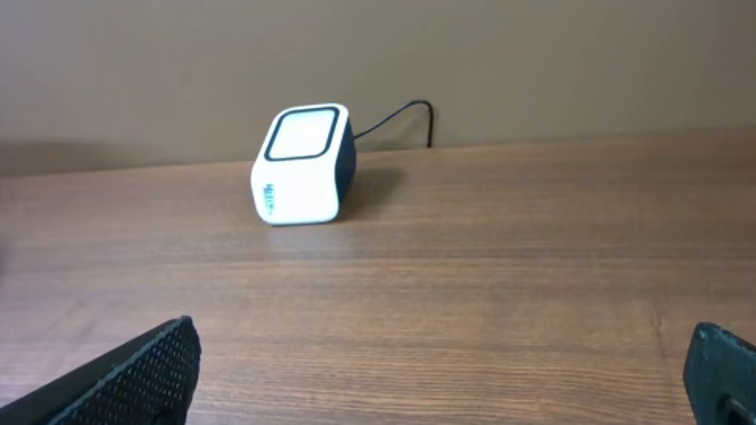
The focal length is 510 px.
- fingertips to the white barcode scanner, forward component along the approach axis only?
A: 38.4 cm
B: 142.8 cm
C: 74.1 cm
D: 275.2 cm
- A
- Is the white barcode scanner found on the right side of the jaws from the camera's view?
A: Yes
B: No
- B
